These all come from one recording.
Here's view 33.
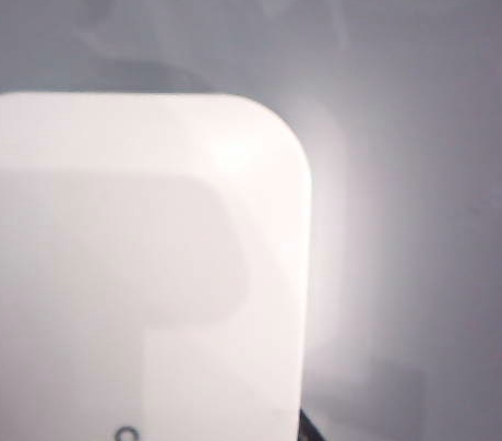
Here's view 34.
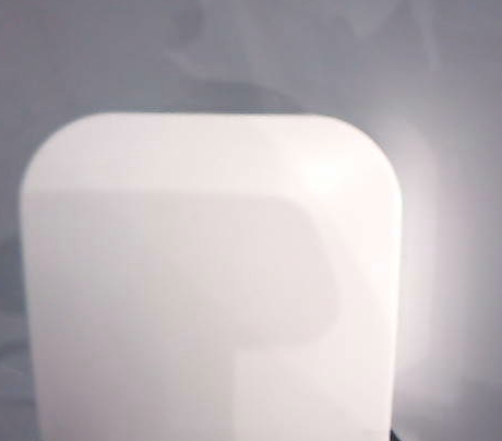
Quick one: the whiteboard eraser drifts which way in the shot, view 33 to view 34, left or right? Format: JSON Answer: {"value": "right"}
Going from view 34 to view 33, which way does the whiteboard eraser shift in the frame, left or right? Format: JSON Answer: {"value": "left"}
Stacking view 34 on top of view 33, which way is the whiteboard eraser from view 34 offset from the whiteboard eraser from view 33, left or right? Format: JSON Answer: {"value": "right"}
